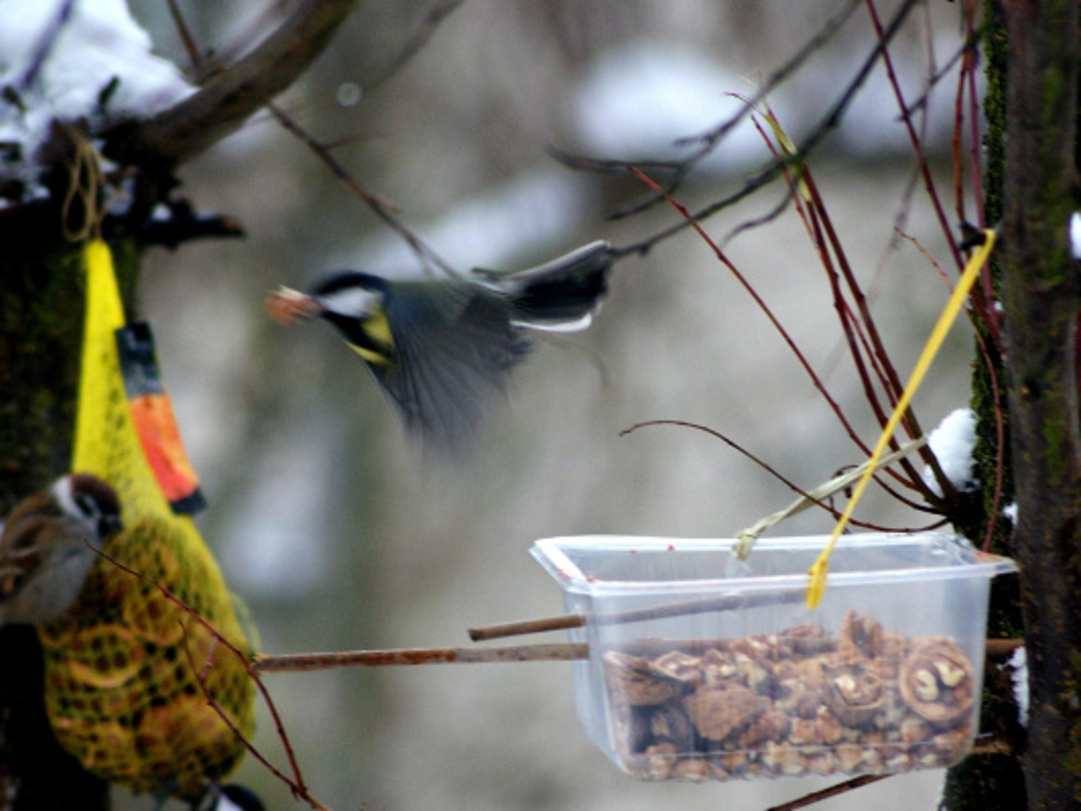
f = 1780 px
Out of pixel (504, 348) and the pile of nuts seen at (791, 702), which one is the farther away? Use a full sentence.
Comparing pixel (504, 348) with the pile of nuts seen at (791, 702), the object at greater depth is pixel (504, 348).
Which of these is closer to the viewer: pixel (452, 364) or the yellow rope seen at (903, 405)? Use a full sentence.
Looking at pixel (452, 364) and the yellow rope seen at (903, 405), the camera sits closer to the yellow rope seen at (903, 405).
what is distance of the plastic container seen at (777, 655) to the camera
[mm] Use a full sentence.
Looking through the camera, the plastic container seen at (777, 655) is about 675 mm away.
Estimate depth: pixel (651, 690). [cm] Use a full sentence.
Pixel (651, 690) lies at roughly 67.4 cm from the camera.
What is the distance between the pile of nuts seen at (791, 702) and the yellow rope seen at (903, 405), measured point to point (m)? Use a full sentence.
The direct distance between the pile of nuts seen at (791, 702) and the yellow rope seen at (903, 405) works out to 0.122 m.
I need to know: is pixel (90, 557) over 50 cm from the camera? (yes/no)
Yes
